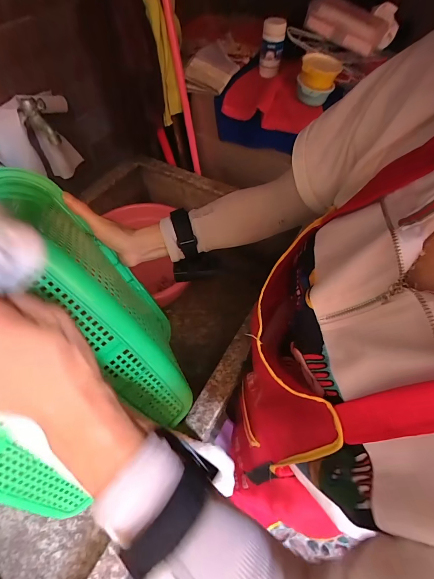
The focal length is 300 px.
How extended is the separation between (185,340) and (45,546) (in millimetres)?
463

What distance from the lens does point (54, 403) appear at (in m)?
0.184

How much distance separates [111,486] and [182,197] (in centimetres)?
84.6

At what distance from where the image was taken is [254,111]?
0.691 metres

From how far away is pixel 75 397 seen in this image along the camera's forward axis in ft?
0.621

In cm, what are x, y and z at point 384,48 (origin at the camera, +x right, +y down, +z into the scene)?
(49.2, -70.8, 84.3)

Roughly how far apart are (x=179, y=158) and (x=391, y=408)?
91.7 centimetres

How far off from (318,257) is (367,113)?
0.121 meters

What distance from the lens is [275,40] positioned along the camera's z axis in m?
0.705

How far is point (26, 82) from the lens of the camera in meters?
0.581

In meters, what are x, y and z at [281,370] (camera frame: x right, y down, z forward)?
(0.064, 0.079, 0.295)

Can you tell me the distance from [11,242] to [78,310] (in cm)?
8.8

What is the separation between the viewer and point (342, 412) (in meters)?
0.208

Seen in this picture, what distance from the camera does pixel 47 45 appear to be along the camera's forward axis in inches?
23.19

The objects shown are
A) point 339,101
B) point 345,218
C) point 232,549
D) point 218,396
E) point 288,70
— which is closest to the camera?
point 232,549

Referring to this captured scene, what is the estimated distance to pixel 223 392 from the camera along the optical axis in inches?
19.99

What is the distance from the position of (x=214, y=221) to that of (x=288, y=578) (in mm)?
345

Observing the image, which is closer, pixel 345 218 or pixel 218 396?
pixel 345 218

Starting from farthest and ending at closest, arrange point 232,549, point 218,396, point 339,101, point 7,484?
1. point 218,396
2. point 7,484
3. point 339,101
4. point 232,549

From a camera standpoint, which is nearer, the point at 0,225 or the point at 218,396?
the point at 0,225

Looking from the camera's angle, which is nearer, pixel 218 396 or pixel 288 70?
pixel 218 396

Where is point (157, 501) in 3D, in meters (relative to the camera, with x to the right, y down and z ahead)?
(-0.035, 0.125, 0.180)

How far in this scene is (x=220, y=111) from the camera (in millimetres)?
756
